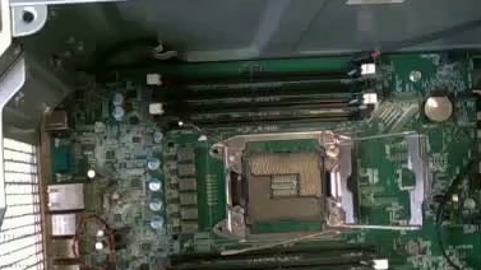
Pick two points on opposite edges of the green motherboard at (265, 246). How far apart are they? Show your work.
True size ≈ 25.7 cm
Edges: (75, 252), (435, 241)
Size in pixels = √((435 - 75)² + (252 - 241)²) = 360 px
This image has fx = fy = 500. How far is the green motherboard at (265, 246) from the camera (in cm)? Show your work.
Distance from the camera = focal length × true size / size in pixels = 500 × 25.7 / 360 = 35.7 cm
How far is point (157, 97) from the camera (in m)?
0.34
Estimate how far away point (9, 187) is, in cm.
26.9
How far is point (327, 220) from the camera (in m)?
0.36
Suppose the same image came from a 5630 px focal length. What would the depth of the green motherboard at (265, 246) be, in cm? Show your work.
Distance from the camera = focal length × true size / size in pixels = 5630 × 25.7 / 360 = 401.9 cm
